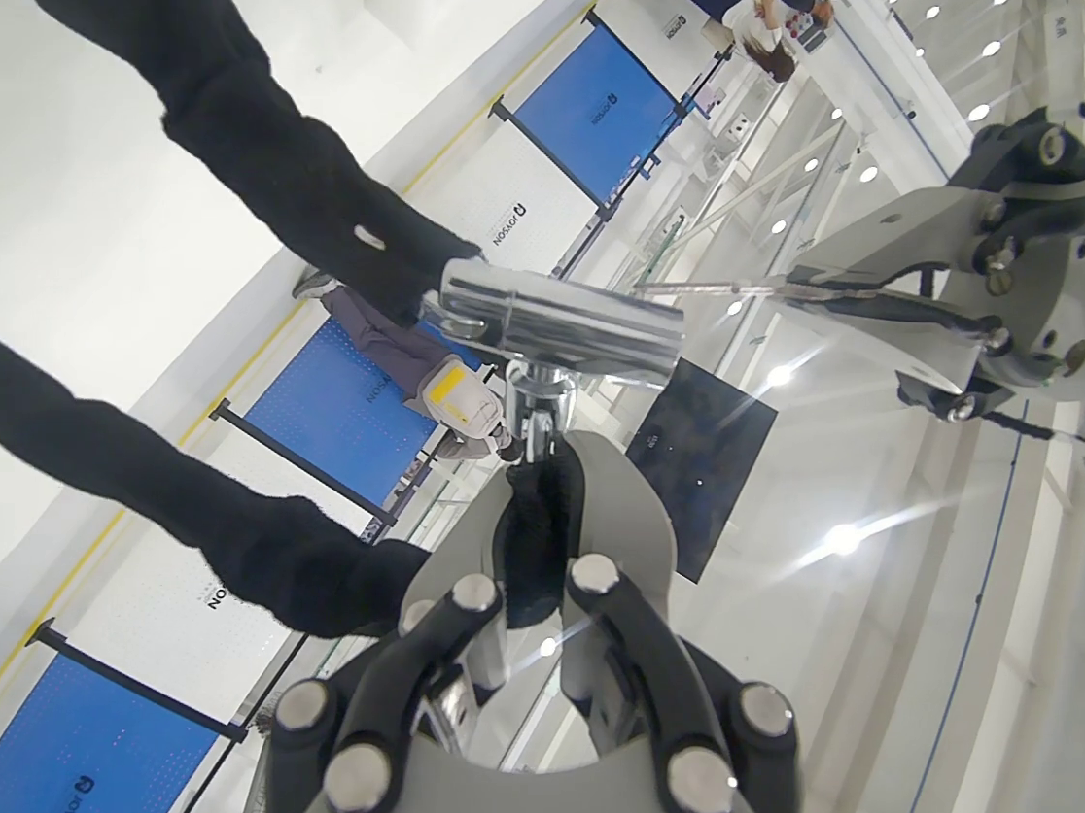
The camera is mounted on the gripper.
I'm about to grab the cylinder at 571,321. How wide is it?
0.6 in
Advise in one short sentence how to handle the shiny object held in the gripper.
Keep a firm, steady grip on it, as its smooth, polished surface could slip.
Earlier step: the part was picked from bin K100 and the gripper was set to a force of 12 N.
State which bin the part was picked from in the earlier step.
Bin K100
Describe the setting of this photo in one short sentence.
It is a bright, white indoor space with blue and white partition panels, many ceiling lights and people in the background.
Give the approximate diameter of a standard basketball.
About 24 cm
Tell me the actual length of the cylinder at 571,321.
2.0 in
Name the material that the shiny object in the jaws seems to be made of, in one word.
Metal
